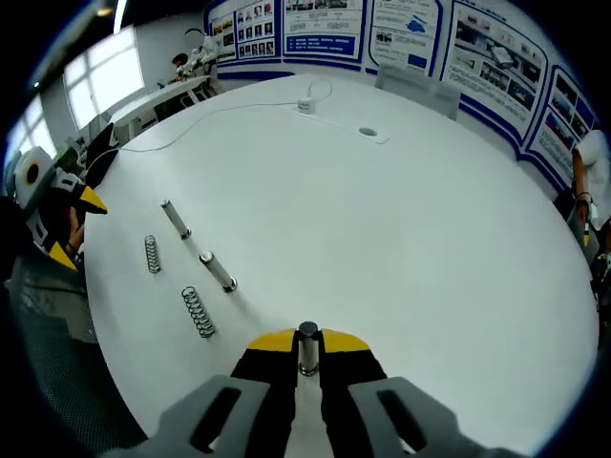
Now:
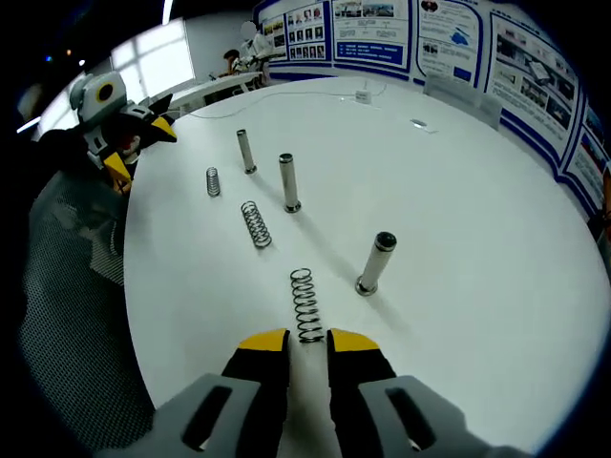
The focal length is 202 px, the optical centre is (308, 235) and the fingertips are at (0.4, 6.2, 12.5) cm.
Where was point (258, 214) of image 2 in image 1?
[198, 297]
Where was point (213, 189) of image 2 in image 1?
[153, 263]
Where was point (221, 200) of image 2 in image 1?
[163, 276]
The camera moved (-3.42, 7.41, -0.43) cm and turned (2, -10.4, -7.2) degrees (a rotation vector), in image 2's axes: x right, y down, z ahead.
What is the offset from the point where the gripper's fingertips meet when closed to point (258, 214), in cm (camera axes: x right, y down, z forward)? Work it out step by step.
Match in image 1: (198, 297)
Lens distortion: too large to triangulate
Estimated depth ≈ 18.8 cm
Right of the camera ≈ -4.8 cm
Down from the camera ≈ -2.1 cm
Offset = (right, down, depth) − fingertips = (-4.8, -2.1, 18.8) − (0.4, 6.2, 12.5) = (-5.2, -8.3, 6.3) cm
Is that point where the fingertips would close? no
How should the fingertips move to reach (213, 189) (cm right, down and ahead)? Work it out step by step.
Match in image 1: (153, 263)
Lens distortion: too large to triangulate
Estimated depth ≈ 21.8 cm
Right of the camera ≈ -11.4 cm
Down from the camera ≈ -5.5 cm
Offset = (right, down, depth) − fingertips = (-11.4, -5.5, 21.8) − (0.4, 6.2, 12.5) = (-11.8, -11.7, 9.3) cm
Is that point where the fingertips would close? no
